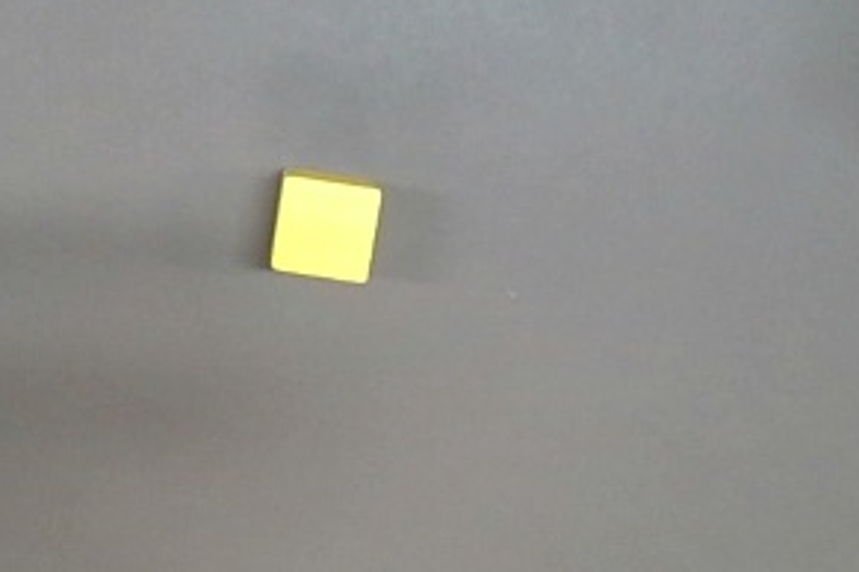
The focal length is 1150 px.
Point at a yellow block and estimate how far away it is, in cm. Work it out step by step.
Position in the image: (323, 216)
Opposite edges: (275, 218), (377, 234)
Size in pixels = sqrt((377 - 275)**2 + (234 - 218)**2) = 103 px
True size ~ 5.2 cm
Distance from the camera = focal length * true size / size in pixels = 1150 * 5.2 / 103 = 58.1 cm
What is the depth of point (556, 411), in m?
0.64
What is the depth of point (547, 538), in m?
0.65
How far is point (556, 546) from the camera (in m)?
0.65
